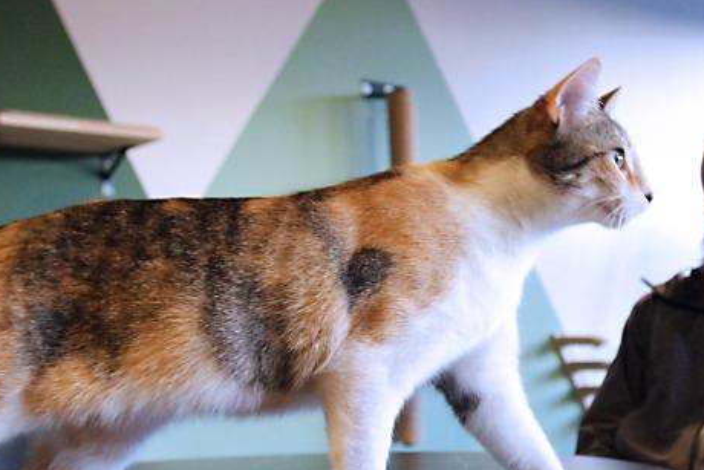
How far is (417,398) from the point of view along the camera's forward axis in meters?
3.30

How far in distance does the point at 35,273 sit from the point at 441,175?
1.32 feet

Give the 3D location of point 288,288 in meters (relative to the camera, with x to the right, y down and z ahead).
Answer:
(-0.06, 0.05, 1.00)

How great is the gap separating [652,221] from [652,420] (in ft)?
8.13

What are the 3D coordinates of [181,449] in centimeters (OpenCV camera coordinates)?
(-44, 56, 291)

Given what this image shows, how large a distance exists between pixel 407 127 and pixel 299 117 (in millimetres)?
325

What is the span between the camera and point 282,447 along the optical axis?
311 centimetres

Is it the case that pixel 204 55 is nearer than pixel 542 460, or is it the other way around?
pixel 542 460

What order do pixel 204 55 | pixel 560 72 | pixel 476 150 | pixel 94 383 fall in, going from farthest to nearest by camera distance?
1. pixel 560 72
2. pixel 204 55
3. pixel 476 150
4. pixel 94 383

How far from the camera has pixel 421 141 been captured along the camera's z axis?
3505 millimetres

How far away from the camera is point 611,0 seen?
4.11 meters

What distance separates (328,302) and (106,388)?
20 cm

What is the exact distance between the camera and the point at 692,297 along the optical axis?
1.80 m

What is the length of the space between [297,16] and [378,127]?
419 mm

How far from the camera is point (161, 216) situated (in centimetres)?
105

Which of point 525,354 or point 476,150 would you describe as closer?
point 476,150

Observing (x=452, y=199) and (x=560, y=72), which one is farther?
(x=560, y=72)

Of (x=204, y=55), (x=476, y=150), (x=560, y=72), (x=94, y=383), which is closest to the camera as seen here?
(x=94, y=383)

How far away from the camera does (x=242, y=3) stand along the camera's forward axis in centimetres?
319

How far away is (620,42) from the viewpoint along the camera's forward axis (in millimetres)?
4096

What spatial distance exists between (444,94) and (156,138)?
115 centimetres

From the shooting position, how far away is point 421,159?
3.44 metres

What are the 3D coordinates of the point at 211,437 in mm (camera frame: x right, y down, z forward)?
(-368, 539, 2964)
